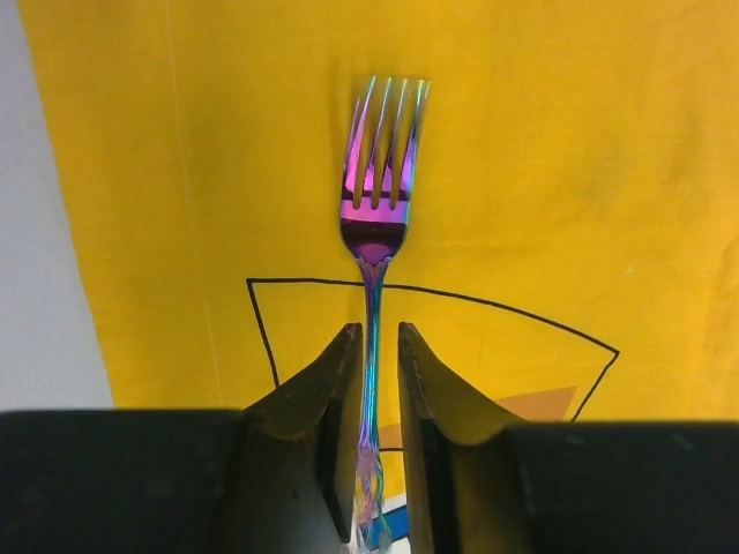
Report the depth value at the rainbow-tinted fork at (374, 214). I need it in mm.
168 mm
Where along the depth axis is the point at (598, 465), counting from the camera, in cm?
3.1 cm
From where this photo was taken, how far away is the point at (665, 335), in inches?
8.3 in
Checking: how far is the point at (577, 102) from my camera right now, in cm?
17.0 cm
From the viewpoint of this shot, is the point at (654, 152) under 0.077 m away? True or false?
False
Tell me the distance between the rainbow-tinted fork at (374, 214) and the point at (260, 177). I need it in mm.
44 mm
